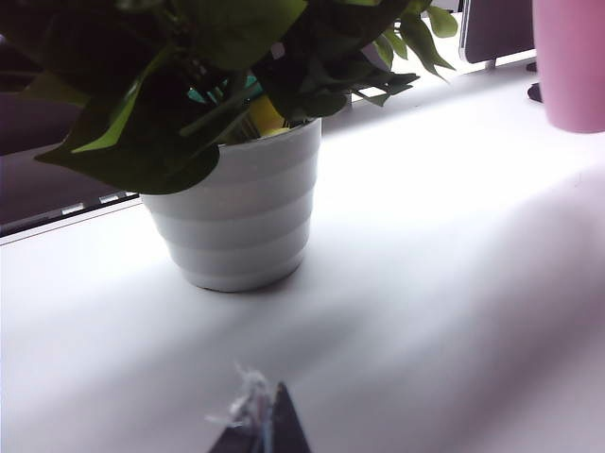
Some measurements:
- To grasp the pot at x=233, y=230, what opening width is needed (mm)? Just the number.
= 115
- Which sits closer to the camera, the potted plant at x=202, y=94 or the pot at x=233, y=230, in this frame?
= potted plant
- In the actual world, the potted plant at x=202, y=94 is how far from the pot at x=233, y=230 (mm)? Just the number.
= 106
